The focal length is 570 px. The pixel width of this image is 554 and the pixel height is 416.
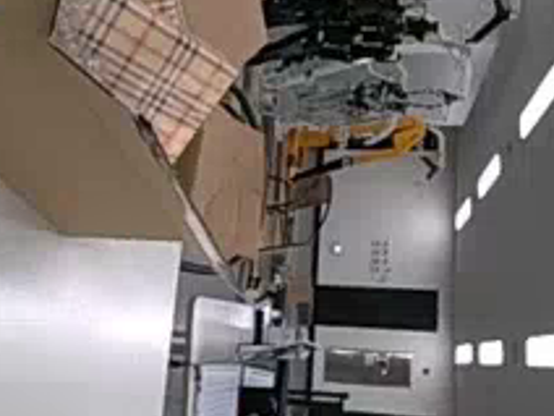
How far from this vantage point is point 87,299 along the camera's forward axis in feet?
1.731

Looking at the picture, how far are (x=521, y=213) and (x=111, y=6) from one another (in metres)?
6.613

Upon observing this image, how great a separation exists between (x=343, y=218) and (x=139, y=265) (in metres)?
10.016

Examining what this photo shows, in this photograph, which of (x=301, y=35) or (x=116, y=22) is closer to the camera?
(x=116, y=22)

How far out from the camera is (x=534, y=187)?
229.55 inches

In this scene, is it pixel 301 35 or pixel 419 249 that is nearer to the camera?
pixel 301 35

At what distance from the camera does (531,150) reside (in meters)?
5.952

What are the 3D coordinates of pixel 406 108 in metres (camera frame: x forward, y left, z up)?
(4.253, -0.959, 0.736)

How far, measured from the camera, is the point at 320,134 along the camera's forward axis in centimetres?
685.7

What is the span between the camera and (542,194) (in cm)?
556.7

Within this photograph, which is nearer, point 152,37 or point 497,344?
point 152,37

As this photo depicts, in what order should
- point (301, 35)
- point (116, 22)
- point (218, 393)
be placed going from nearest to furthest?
point (116, 22)
point (218, 393)
point (301, 35)

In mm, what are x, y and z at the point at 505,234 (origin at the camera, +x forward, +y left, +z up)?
(6927, -2788, -324)

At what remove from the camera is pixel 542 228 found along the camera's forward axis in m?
5.518

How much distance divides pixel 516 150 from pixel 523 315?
1886 millimetres

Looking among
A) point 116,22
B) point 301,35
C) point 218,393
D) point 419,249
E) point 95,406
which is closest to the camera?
point 116,22

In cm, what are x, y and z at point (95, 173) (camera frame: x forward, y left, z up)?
(39.9, 12.9, 2.4)

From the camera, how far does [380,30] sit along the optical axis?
118.54 inches

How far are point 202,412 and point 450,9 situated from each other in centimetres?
643.4

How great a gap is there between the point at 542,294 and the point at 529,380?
93.3 centimetres

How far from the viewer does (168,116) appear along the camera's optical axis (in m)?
0.355

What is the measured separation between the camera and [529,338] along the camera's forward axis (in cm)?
576.9

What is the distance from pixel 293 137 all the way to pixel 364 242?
4.153m
